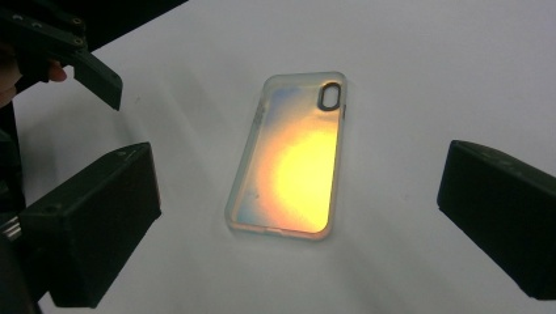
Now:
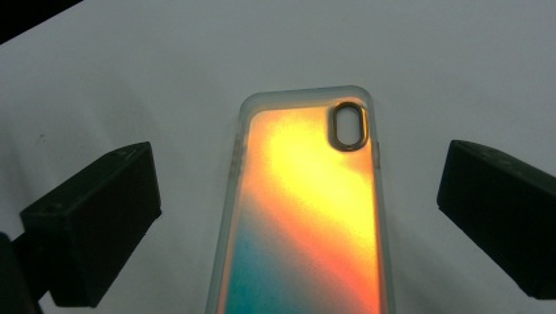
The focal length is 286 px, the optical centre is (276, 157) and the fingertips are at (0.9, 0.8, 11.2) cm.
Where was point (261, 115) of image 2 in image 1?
[277, 89]
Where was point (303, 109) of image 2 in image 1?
[304, 86]
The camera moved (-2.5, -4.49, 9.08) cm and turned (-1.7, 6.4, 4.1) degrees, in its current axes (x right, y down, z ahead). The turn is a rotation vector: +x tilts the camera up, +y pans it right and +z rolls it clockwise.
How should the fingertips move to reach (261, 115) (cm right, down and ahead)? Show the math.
Same point in image 1: (277, 89)
Lens distortion: small
Without the rotation = (277, 89) rotated by (1.7, -6.4, -4.1) degrees = (240, 81)
Shift in y = 81 − 115 = -34 px
Pixels from centre = 81 − 157 = -76 px
Depth = (focal length × move down − pixels from centre × move ahead) / shift = (286 × (-4.49) − (-76) × 9.08) / (-34) = (-1284.14 − (-690.08)) / (-34) = -594.06 / (-34) = 17.5 cm
Right of the camera = (x − centre x) × depth / focal length = (261 − 276) × 17.5 / 286 = -0.9 cm
Down from the camera = (y − centre y) × depth / focal length = (115 − 157) × 17.5 / 286 = -2.6 cm
Offset = (right, down, depth) − fingertips = (-0.9, -2.6, 17.5) − (0.9, 0.8, 11.2) = (-1.8, -3.4, 6.3) cm
Between the fingers? no
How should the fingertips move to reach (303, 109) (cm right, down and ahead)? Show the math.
Same point in image 1: (304, 86)
Lens distortion: small
Without the rotation = (304, 86) rotated by (1.7, -6.4, -4.1) degrees = (267, 77)
Shift in x = 267 − 303 = -36 px
Pixels from centre = 267 − 276 = -9 px
Depth = (focal length × move right − pixels from centre × move ahead) / shift = (286 × (-2.5) − (-9) × 9.08) / (-36) = (-715 − (-81.72)) / (-36) = -633.28 / (-36) = 17.6 cm
Right of the camera = (x − centre x) × depth / focal length = (303 − 276) × 17.6 / 286 = 1.7 cm
Down from the camera = (y − centre y) × depth / focal length = (109 − 157) × 17.6 / 286 = -3.0 cm
Offset = (right, down, depth) − fingertips = (1.7, -3.0, 17.6) − (0.9, 0.8, 11.2) = (0.8, -3.8, 6.4) cm
Between the fingers? no
